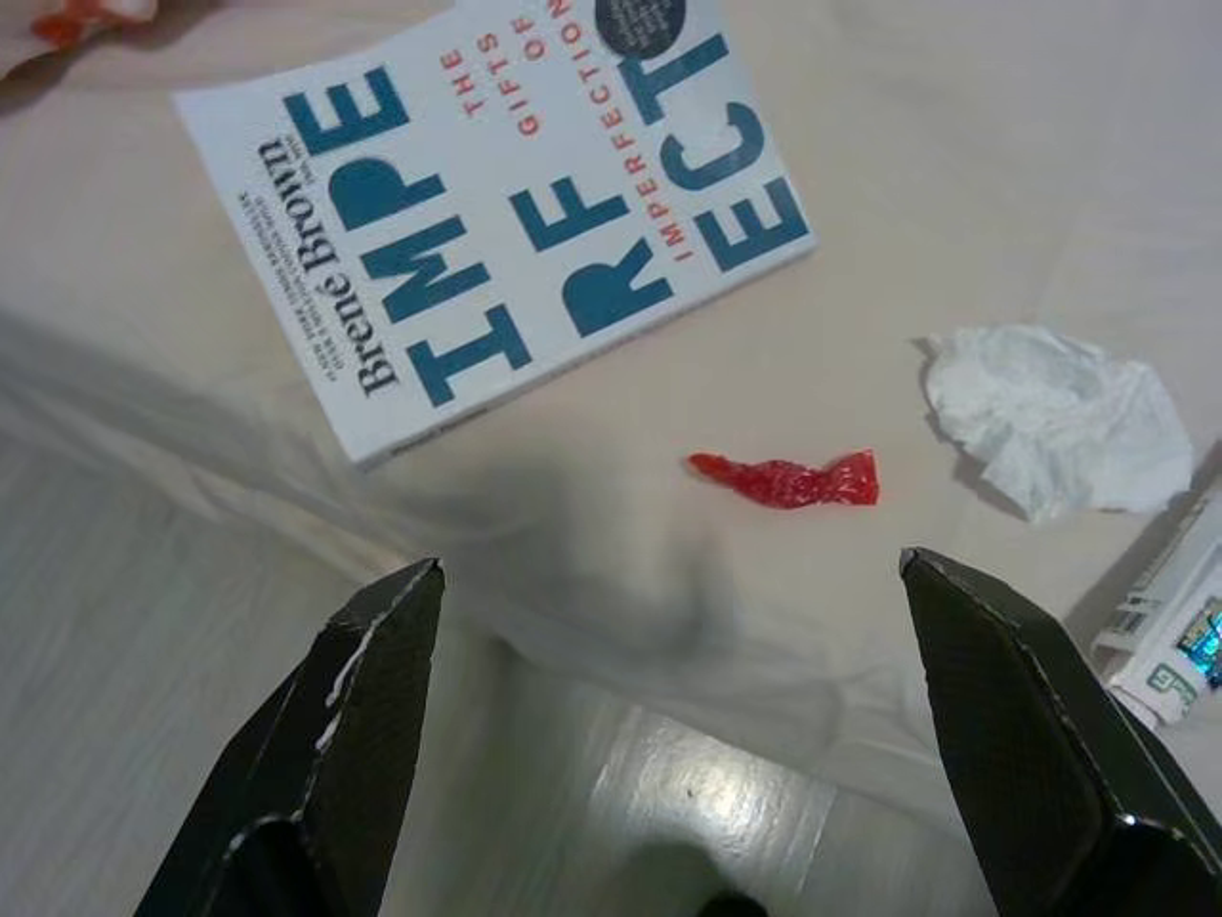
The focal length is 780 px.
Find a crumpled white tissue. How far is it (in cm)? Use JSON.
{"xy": [1064, 415], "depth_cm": 26.7}
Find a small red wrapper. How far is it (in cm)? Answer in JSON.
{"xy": [787, 478], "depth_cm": 26.4}
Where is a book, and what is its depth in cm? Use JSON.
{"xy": [501, 211], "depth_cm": 28.1}
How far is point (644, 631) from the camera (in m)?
0.296
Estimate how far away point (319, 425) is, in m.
0.295
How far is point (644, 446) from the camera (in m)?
0.278
